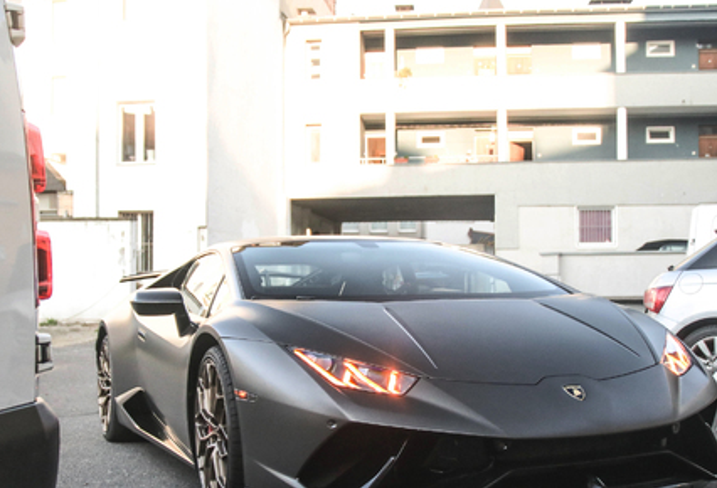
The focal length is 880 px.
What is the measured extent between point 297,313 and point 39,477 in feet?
4.87

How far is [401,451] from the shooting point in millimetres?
2877

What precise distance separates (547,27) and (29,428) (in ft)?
101

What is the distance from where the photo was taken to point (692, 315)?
647 centimetres

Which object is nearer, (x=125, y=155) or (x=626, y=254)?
(x=125, y=155)

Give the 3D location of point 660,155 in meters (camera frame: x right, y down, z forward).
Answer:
(10.78, -3.14, 31.60)

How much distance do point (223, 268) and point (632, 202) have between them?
26.4 m

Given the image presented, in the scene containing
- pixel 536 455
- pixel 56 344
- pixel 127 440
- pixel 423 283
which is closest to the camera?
pixel 536 455

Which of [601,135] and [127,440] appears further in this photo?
[601,135]

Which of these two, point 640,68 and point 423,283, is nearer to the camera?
point 423,283

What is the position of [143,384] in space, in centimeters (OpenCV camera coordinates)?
(-116, 76, 468)

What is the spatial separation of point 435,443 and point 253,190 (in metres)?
24.1

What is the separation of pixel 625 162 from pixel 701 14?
587cm

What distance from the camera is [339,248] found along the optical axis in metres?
4.51

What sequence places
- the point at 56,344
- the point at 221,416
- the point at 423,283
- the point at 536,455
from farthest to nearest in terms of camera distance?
the point at 56,344, the point at 423,283, the point at 221,416, the point at 536,455

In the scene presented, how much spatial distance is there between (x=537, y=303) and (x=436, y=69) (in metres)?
29.0

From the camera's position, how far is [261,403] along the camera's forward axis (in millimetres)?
3186

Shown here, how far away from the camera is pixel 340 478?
9.69 ft

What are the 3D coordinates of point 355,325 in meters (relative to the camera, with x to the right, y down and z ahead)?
(-0.01, 0.31, 3.36)

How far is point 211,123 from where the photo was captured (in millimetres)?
22726

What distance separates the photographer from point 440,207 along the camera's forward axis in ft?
110

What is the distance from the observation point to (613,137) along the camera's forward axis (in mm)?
31507

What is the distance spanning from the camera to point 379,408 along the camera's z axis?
9.59 ft
